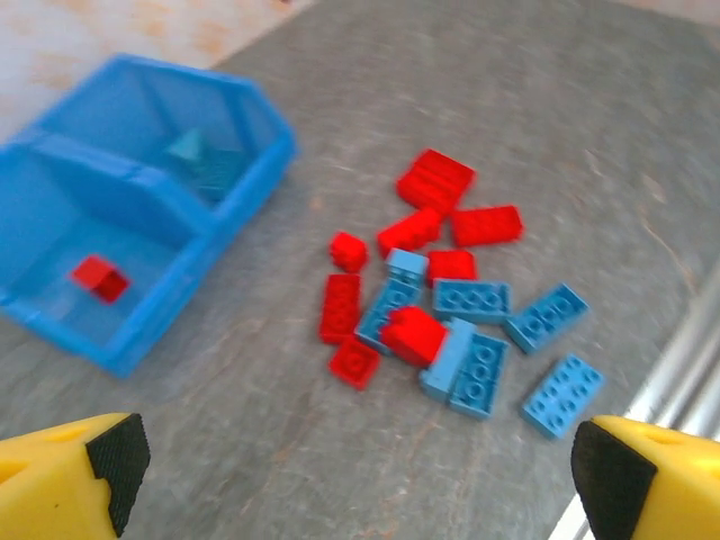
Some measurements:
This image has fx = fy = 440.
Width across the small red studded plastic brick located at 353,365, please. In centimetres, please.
Best guess: 3.6 cm.
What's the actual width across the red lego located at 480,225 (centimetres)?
My estimate is 3.6 cm.
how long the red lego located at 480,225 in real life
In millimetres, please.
About 68 mm.
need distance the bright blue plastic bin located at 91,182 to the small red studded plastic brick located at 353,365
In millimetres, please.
roughly 322 mm
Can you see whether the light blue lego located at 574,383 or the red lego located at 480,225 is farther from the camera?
It's the red lego.
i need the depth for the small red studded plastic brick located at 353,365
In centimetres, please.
Close to 37.3 cm.
